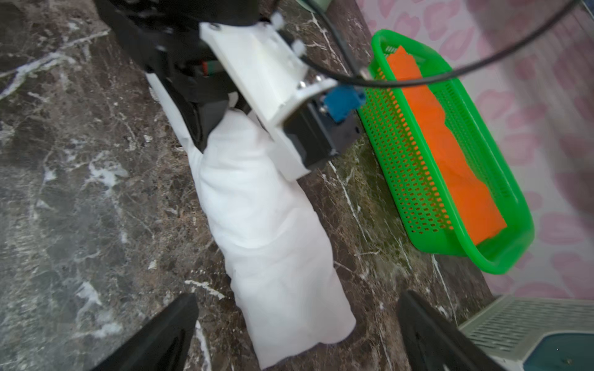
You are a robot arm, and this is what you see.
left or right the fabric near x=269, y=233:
left
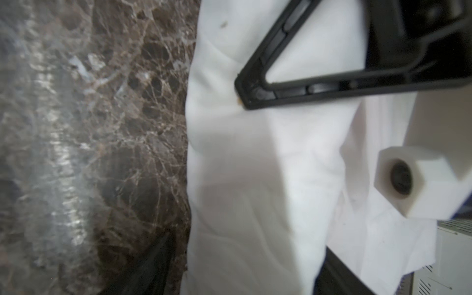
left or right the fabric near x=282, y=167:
right
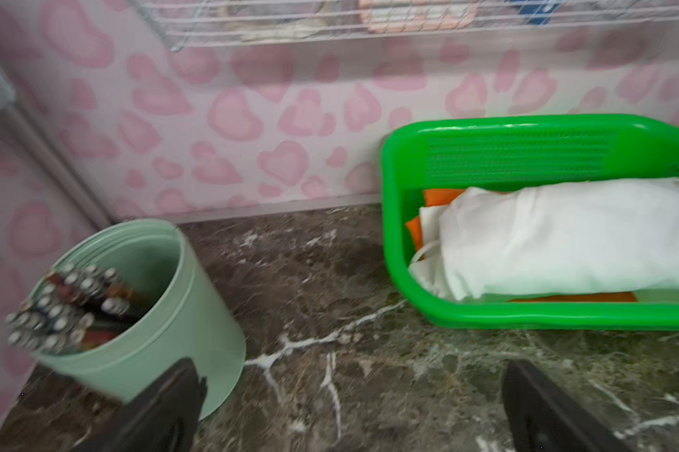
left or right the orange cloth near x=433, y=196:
right
